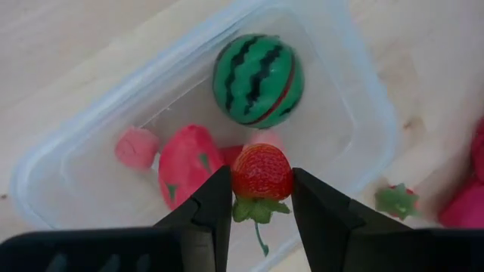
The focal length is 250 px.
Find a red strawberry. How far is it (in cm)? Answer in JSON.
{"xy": [260, 173], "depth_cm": 9.7}
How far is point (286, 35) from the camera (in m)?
0.201
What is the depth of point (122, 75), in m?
0.175
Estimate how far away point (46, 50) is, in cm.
16.0
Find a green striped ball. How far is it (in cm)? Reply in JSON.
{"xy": [258, 79], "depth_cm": 13.9}
